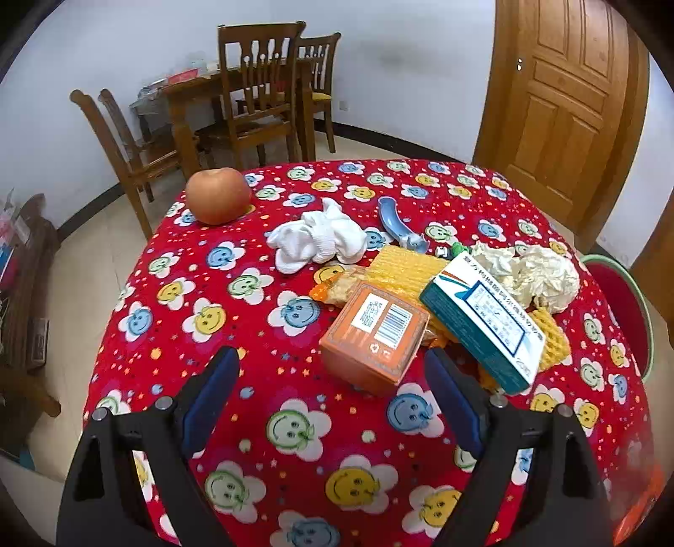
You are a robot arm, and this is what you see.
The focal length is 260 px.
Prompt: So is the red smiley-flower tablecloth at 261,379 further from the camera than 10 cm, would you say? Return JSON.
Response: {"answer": true}

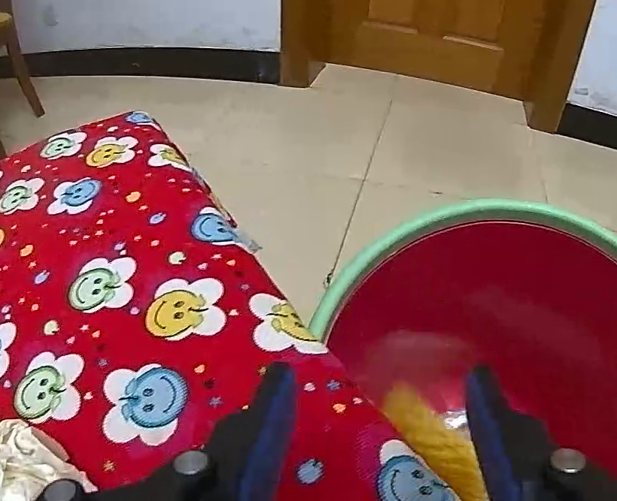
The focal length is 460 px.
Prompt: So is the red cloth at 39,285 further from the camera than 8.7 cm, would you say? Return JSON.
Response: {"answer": true}

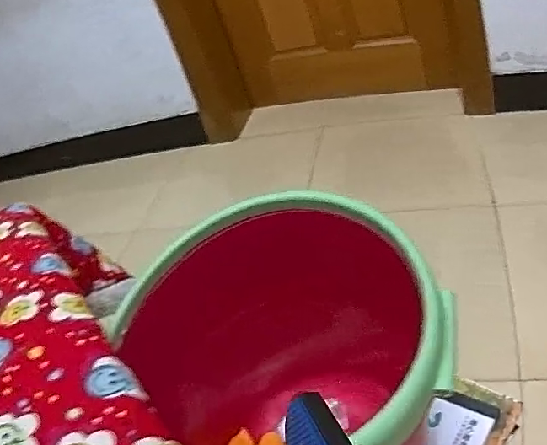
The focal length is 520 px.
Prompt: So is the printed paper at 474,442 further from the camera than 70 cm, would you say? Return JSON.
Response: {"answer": false}

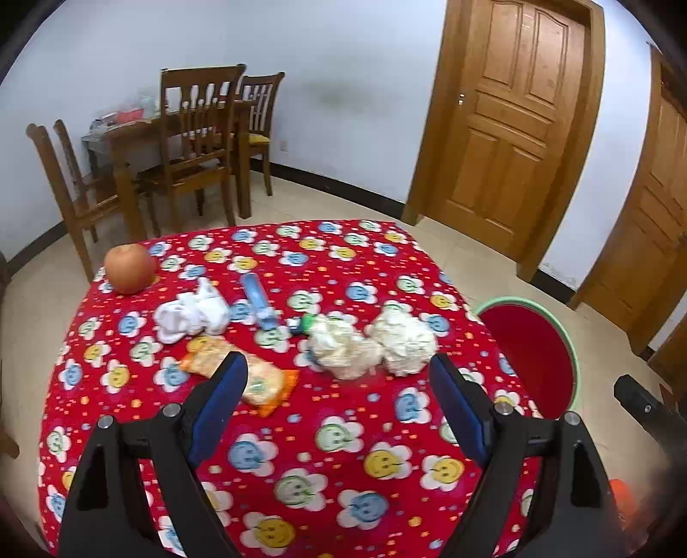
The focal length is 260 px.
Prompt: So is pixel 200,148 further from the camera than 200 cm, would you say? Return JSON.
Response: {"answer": false}

